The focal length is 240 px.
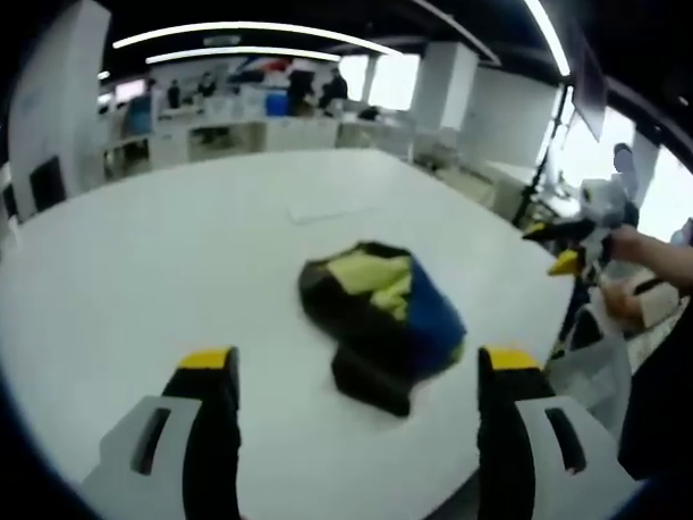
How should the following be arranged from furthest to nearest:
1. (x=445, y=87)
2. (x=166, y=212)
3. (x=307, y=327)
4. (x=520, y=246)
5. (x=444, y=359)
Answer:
(x=445, y=87)
(x=520, y=246)
(x=166, y=212)
(x=307, y=327)
(x=444, y=359)

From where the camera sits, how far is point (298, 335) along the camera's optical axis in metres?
0.323

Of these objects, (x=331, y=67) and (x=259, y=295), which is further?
(x=331, y=67)

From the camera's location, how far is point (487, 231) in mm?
676

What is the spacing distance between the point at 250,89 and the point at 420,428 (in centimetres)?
256.2

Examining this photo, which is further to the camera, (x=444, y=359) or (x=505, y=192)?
(x=505, y=192)

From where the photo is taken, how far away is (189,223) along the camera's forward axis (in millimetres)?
480

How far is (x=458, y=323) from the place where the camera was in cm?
30.8

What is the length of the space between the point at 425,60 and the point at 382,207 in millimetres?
4454

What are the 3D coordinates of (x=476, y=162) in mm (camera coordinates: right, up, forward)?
(2628, 1943, 4077)

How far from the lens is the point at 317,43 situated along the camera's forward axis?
397.9cm

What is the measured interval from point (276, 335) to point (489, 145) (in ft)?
16.575

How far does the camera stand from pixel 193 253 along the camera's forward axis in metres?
0.406

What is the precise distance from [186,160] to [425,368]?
2357mm

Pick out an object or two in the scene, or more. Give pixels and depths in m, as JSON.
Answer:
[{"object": "white table", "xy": [154, 256], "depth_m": 0.376}, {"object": "template", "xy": [324, 210], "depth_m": 0.608}, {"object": "crumpled garment", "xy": [382, 312], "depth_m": 0.319}]

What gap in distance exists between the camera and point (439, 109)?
337.0cm

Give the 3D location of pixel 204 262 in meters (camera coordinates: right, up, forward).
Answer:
(-0.265, -0.008, 0.395)

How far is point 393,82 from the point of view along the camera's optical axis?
13.740 ft
